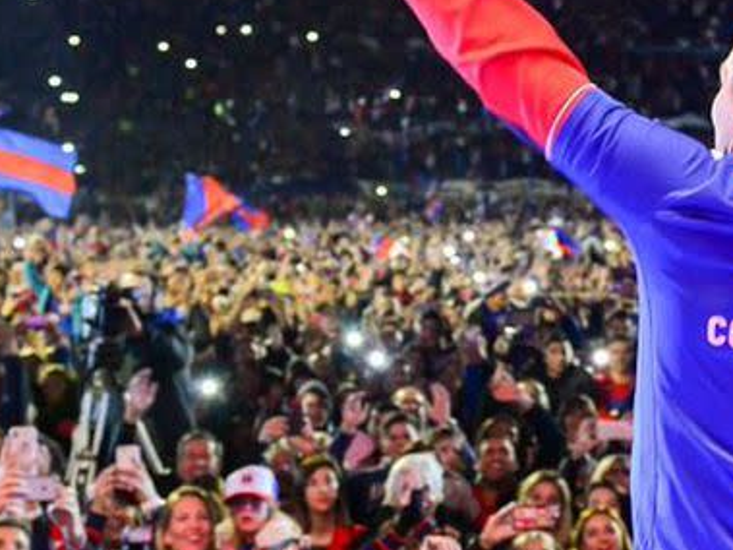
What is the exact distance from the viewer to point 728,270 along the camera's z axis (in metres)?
1.79

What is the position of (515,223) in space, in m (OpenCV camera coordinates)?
(4.75, -1.63, 49.86)

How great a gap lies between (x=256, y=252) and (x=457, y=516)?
19056 mm

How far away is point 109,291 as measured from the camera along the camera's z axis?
10913 mm

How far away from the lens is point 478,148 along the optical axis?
7534 cm

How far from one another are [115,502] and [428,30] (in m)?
5.12

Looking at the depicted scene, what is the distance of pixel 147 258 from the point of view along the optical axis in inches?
972

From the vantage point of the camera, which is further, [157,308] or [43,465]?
[157,308]

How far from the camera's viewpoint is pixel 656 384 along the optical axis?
6.14 feet

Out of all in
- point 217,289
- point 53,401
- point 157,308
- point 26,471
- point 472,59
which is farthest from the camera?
point 217,289

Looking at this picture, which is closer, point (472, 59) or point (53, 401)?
point (472, 59)

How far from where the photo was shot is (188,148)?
74.3 metres

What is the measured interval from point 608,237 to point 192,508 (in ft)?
97.2

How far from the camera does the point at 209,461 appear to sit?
732 centimetres

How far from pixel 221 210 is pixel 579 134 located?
21444mm

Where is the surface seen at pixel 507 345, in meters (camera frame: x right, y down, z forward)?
(1.05, 0.52, 11.63)

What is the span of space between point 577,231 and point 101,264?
1793cm

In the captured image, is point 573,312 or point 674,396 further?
point 573,312

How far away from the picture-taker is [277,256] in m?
25.0

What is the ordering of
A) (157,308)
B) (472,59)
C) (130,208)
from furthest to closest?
1. (130,208)
2. (157,308)
3. (472,59)

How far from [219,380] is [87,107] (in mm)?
70730

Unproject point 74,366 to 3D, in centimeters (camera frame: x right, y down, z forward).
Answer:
(-220, 69, 1208)

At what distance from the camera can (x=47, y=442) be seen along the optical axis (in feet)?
25.0
